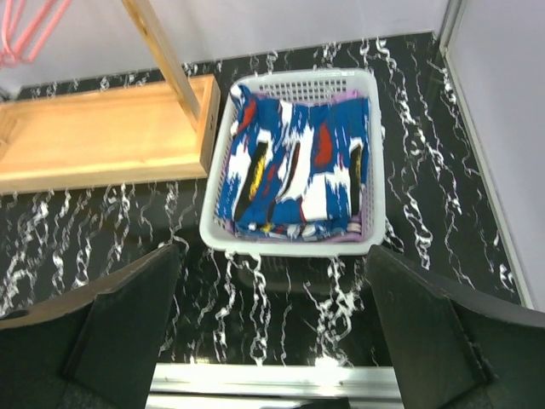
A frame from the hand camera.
the cloth near (295,174) width = 8.2 inches.
the cloth near (295,174) or the white basket in front = The cloth.
point-to-point distance the cloth near (295,174)–the white basket near (318,85) = 7.7 inches.
